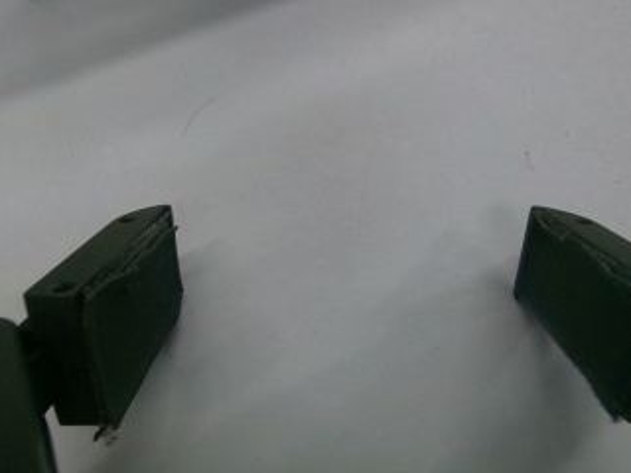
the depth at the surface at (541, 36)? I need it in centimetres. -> 14.3 centimetres
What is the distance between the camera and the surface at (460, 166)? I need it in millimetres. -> 121 millimetres
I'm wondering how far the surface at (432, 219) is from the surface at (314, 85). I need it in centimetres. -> 5.6 centimetres
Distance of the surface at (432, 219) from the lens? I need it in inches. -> 4.5 inches
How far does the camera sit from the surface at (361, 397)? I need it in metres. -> 0.095 metres
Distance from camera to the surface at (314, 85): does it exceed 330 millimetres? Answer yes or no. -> no
